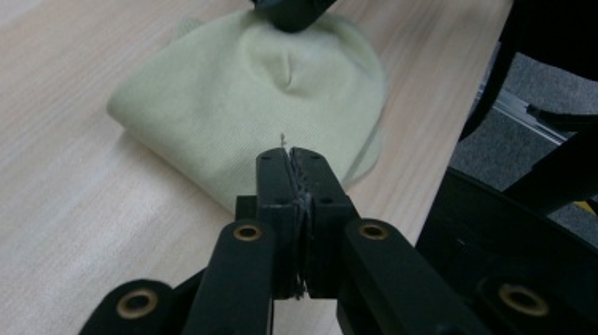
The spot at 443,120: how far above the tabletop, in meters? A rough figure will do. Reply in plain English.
The spot at 443,120 is 0.00 metres above the tabletop.
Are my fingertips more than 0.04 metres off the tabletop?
no
